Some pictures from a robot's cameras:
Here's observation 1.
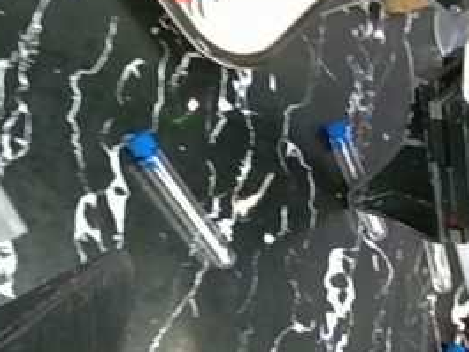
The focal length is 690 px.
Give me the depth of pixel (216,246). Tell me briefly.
From the lens, pixel (216,246) is about 390 millimeters away.
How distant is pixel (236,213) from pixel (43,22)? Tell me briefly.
Going straight from pixel (43,22) to pixel (236,213) covers 142 millimeters.
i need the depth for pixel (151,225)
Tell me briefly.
In camera coordinates, pixel (151,225) has a depth of 372 millimeters.
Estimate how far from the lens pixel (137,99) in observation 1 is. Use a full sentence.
The camera is separated from pixel (137,99) in observation 1 by 374 millimeters.
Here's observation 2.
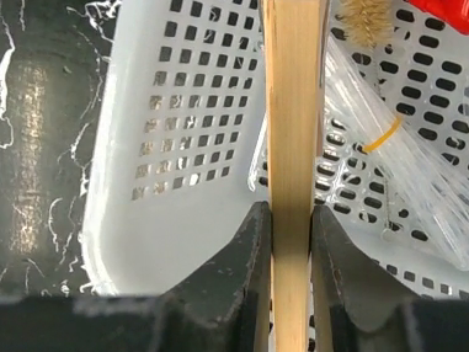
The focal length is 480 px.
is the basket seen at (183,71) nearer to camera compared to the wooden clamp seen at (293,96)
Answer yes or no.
No.
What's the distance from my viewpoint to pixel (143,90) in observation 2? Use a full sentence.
The range from the camera to pixel (143,90) in observation 2 is 198 millimeters.
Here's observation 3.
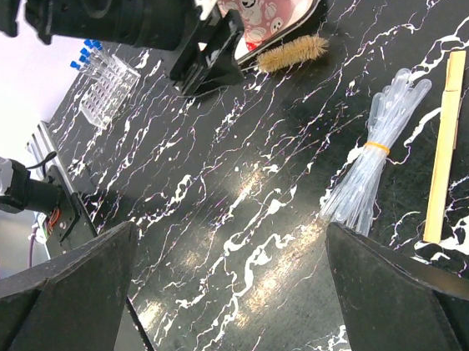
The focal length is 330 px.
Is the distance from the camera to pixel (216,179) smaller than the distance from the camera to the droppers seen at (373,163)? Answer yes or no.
No.
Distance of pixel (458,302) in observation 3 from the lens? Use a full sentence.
Seen from the camera, pixel (458,302) in observation 3 lies at a depth of 61 millimeters.
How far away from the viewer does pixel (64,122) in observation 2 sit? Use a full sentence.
Seen from the camera, pixel (64,122) in observation 2 lies at a depth of 331 millimeters.
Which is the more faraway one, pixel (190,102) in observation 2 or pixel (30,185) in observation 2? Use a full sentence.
Measured from the camera, the farther of pixel (190,102) in observation 2 and pixel (30,185) in observation 2 is pixel (30,185) in observation 2.
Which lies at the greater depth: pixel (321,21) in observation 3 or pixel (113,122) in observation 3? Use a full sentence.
For pixel (321,21) in observation 3 versus pixel (113,122) in observation 3, the deeper object is pixel (113,122) in observation 3.
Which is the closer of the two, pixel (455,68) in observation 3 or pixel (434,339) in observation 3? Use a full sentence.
Of pixel (434,339) in observation 3 and pixel (455,68) in observation 3, the one nearer the lens is pixel (434,339) in observation 3.
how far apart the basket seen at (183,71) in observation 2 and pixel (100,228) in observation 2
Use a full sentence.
A string stretched from the basket seen at (183,71) in observation 2 to pixel (100,228) in observation 2 would measure 75 millimeters.
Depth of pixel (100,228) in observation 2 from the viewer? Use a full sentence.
From the lens, pixel (100,228) in observation 2 is about 213 millimeters away.
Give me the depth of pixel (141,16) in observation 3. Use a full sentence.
Looking through the camera, pixel (141,16) in observation 3 is about 263 millimeters away.
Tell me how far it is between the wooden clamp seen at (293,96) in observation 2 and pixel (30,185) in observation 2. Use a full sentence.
Going straight from the wooden clamp seen at (293,96) in observation 2 to pixel (30,185) in observation 2 covers 285 millimeters.
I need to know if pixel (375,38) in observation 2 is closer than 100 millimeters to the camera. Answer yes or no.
No.
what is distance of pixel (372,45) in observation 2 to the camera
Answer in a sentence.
The distance from the camera to pixel (372,45) in observation 2 comes out to 250 millimeters.
